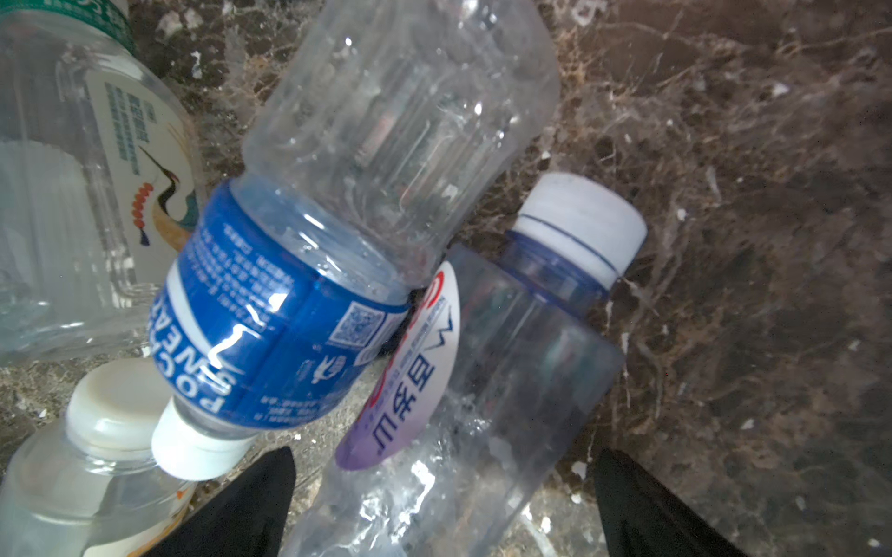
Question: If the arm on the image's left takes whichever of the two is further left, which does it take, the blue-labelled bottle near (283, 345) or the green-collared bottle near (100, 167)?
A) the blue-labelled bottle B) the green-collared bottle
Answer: B

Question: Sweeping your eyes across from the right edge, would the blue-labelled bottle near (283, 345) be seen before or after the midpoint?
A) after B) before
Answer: A

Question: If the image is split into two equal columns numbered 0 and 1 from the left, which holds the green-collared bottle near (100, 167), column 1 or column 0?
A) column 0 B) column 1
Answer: A

